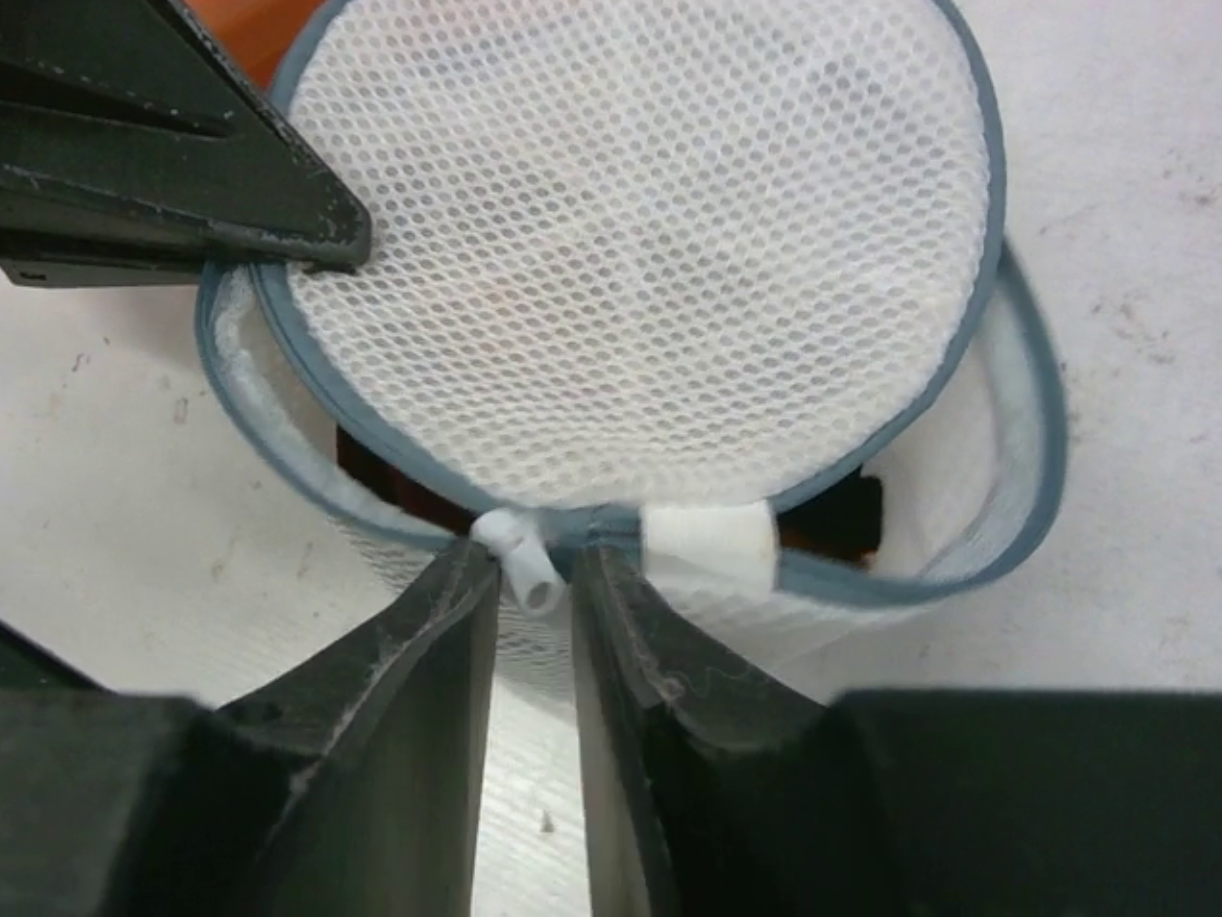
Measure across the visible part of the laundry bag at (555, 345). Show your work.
Physical size ≈ 17.5 cm
Edges: (200, 345), (1050, 345)
Size in the image = 1050 − 200 = 850 px
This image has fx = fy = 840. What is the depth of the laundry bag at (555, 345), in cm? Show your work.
Depth = focal length × physical size ÷ size in the image = 840 × 17.5 ÷ 850 = 17.3 cm
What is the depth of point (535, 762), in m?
0.276
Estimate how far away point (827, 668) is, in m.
0.264
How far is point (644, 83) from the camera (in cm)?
18.8
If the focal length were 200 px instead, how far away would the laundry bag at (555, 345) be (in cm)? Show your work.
Depth = focal length × physical size ÷ size in the image = 200 × 17.5 ÷ 850 = 4.1 cm
